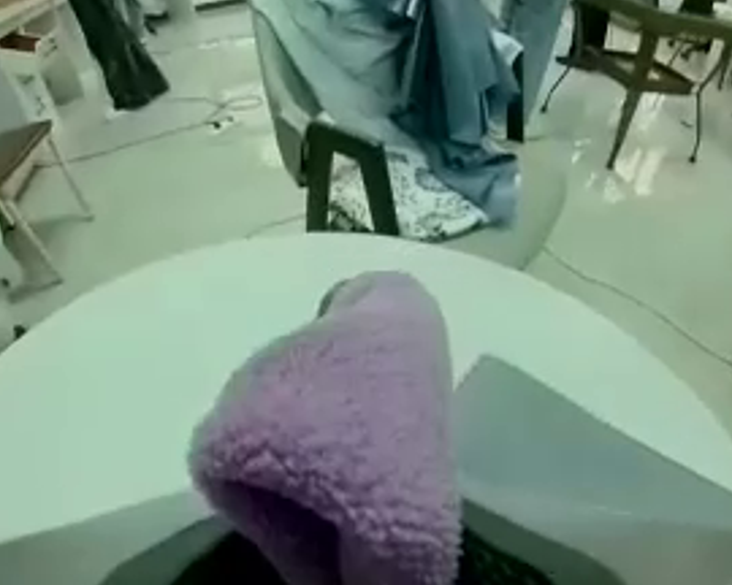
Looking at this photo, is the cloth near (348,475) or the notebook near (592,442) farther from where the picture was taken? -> the notebook
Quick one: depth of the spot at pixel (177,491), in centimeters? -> 18 cm
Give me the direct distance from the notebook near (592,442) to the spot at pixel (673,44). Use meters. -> 4.36 m
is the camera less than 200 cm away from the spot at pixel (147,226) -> yes
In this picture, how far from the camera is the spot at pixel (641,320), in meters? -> 1.03 m
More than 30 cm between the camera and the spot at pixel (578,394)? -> no
